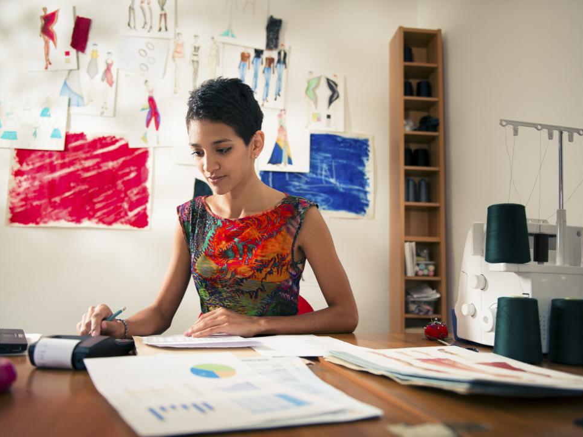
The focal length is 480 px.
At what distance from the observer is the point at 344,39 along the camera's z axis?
10.6 ft

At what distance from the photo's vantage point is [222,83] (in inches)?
54.2

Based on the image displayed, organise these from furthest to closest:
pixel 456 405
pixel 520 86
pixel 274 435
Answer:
1. pixel 520 86
2. pixel 456 405
3. pixel 274 435

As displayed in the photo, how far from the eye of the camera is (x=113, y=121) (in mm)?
2953

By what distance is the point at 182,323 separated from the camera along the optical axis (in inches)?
114

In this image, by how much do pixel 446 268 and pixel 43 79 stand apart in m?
2.71

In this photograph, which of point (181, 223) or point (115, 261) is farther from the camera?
point (115, 261)

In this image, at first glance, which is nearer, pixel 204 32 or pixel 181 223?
pixel 181 223

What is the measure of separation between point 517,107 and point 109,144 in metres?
2.27

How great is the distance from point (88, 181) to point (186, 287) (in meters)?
1.67

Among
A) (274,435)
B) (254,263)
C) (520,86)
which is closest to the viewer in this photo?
(274,435)

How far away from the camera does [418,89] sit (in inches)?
121

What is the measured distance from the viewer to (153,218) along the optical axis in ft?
9.65

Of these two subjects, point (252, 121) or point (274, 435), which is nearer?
point (274, 435)

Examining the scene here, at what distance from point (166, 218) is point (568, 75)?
222cm

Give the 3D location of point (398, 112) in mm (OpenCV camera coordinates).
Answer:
(681, -677, 3057)

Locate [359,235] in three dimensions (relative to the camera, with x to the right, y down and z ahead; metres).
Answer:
(0.44, 0.11, 3.11)

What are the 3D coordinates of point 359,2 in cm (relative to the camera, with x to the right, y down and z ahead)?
(47, -148, 329)

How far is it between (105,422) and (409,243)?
259 centimetres

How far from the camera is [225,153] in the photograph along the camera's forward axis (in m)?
1.37

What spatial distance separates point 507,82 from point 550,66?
321 mm

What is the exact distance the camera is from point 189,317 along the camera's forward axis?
2.92 m

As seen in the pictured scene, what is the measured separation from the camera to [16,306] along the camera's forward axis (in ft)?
9.08
